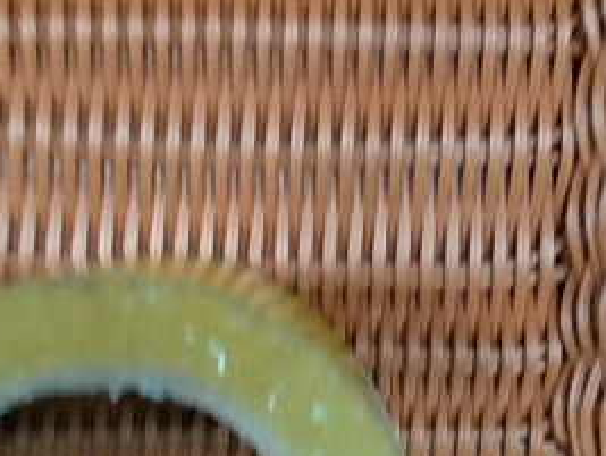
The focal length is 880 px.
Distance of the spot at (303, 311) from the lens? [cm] That's 16.6 cm.
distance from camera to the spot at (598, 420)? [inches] 6.7 in.
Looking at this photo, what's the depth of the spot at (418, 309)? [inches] Close to 7.1 in.
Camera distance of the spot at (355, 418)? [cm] Close to 14.1 cm.
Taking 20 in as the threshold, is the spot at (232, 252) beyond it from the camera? no
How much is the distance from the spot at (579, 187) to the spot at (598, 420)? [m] I get 0.047 m.
